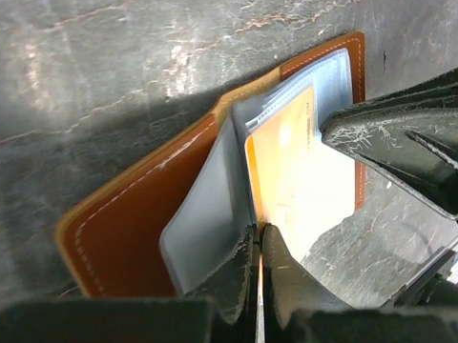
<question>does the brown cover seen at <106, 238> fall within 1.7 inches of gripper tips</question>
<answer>No.</answer>
